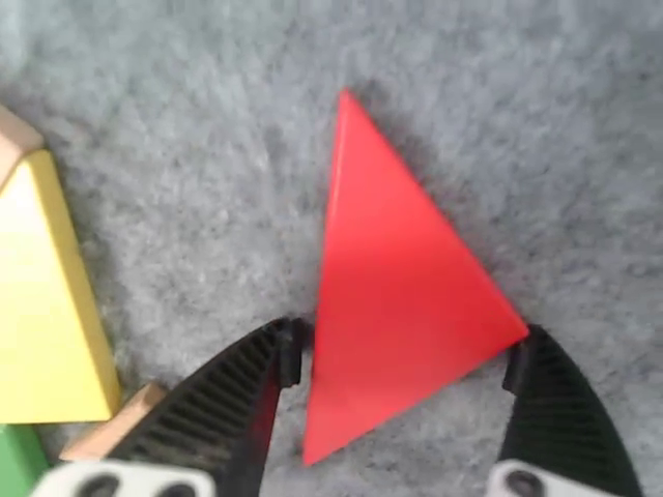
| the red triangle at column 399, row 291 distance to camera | 10.2cm |
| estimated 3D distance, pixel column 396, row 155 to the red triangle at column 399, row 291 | 3.0cm |
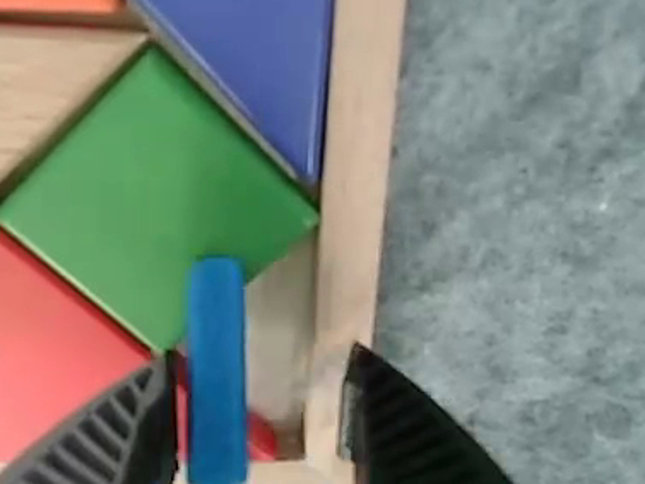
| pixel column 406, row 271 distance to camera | 13.3cm |
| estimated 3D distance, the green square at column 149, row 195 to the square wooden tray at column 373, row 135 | 3.4cm |
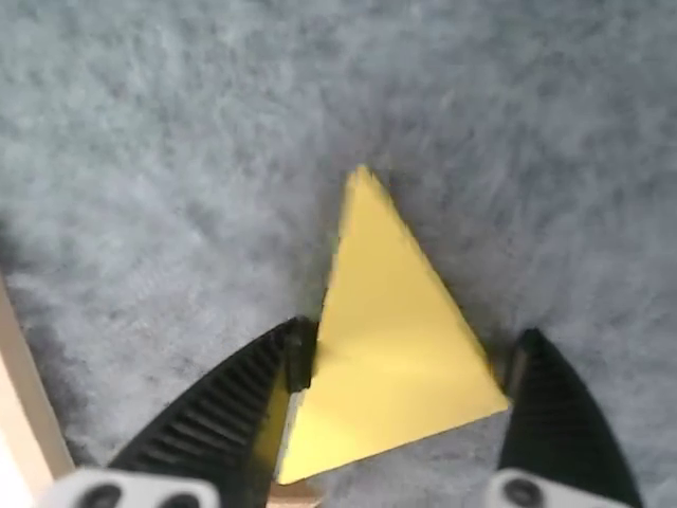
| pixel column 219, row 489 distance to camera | 7.5cm |
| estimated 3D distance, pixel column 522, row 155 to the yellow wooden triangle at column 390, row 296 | 3.9cm |
